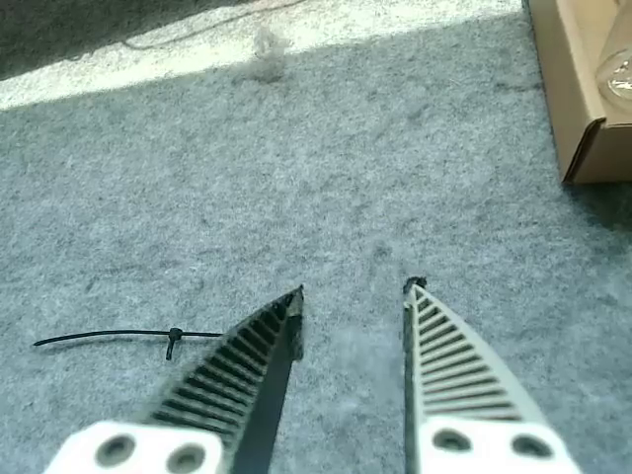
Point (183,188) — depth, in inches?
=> 9.6 inches
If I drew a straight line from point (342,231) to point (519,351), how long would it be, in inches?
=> 3.5 inches
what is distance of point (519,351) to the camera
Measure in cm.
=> 16.8 centimetres
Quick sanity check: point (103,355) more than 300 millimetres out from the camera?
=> No
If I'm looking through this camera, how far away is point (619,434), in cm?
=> 15.0 centimetres
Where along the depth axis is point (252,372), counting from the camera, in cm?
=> 10.0 centimetres
